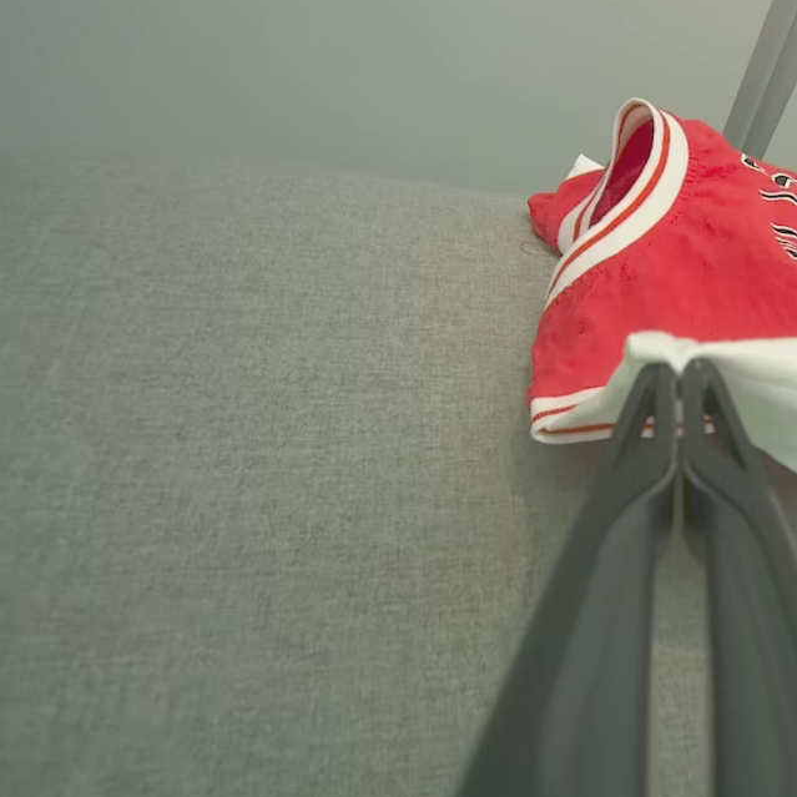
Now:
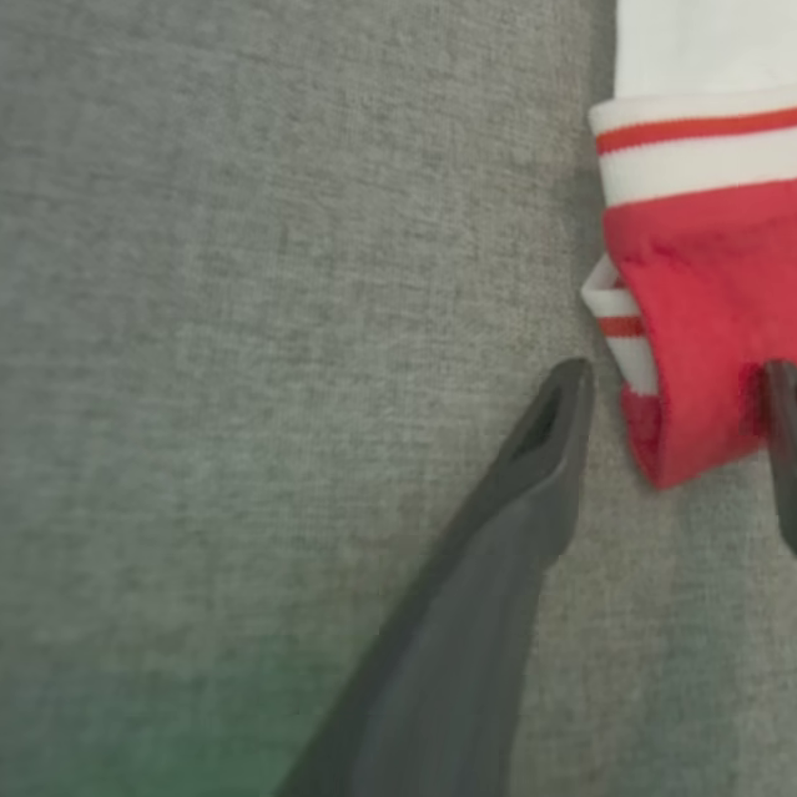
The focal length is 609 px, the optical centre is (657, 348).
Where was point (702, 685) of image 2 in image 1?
out of view
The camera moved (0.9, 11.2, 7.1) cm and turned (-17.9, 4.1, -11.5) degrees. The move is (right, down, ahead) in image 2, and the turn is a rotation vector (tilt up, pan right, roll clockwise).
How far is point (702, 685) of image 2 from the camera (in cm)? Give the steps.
In image 1: out of view, so can't triangulate
Depth by eye ~ 9.5 cm
